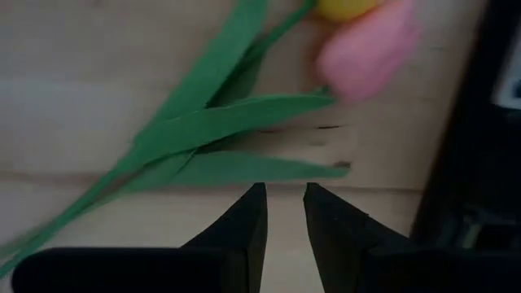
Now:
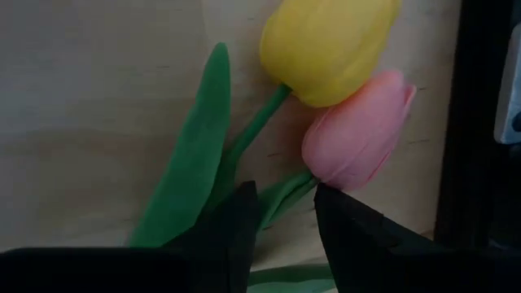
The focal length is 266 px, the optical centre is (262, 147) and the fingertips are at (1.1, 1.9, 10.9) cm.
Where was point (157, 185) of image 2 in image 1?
[194, 68]
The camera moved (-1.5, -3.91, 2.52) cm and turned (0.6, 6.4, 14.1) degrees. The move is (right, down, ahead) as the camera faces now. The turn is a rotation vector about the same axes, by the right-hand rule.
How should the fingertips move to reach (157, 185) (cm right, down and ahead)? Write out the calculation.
Match in image 1: (194, 68)
Lens distortion: small
Corrected for the turn = (194, 68) rotated by (-0.6, -6.4, -14.1) degrees = (144, 91)
Parallax in y = 91 - 185 = -94 px
Pixels from centre = 91 - 147 = -56 px
Depth = (focal length × move down - pixels from centre × move ahead) / parallax = (266 × (-3.91) - (-56) × 2.52) / (-94) = (-1040.06 - (-141.12)) / (-94) = -898.94 / (-94) = 9.6 cm
Right of the camera = (x - centre x) × depth / focal length = (157 - 262) × 9.6 / 266 = -3.8 cm
Down from the camera = (y - centre y) × depth / focal length = (185 - 147) × 9.6 / 266 = 1.4 cm
Offset = (right, down, depth) - fingertips = (-3.8, 1.4, 9.6) - (1.1, 1.9, 10.9) = (-4.9, -0.5, -1.3) cm
If I closed now, would that point be between the fingertips? maybe
